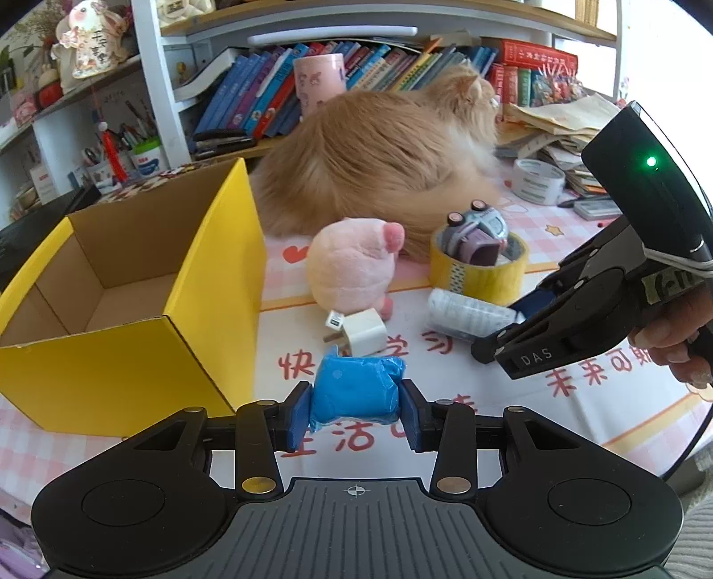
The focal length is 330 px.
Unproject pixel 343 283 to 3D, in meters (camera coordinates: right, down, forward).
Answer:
(-0.010, -0.017, 0.236)

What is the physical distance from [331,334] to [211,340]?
100 mm

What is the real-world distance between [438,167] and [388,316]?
0.662 feet

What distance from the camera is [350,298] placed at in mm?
243

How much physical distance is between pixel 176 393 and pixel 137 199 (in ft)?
0.760

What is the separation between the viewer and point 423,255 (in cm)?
32.5

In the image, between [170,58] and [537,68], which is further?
[537,68]

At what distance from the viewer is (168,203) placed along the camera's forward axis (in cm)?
28.5

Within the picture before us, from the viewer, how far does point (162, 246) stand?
0.315 meters

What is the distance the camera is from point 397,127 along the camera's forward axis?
0.344 meters

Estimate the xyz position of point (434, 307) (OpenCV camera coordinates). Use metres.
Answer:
(0.056, 0.001, 0.241)

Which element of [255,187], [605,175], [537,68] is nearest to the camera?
[605,175]

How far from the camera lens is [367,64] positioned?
0.504 m

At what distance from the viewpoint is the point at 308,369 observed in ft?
0.800

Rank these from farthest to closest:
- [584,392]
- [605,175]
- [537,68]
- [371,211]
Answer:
[537,68], [371,211], [584,392], [605,175]

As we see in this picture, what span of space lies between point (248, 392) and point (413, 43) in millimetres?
678

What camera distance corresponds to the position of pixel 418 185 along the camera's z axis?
0.352 meters

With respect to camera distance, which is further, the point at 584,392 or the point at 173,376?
the point at 584,392

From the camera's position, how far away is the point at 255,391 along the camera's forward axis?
0.232 meters

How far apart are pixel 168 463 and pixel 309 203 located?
0.323m

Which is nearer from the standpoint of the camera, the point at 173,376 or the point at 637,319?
the point at 637,319

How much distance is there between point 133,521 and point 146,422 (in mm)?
184

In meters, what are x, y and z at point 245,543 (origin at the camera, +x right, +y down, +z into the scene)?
(-0.019, 0.040, 0.043)
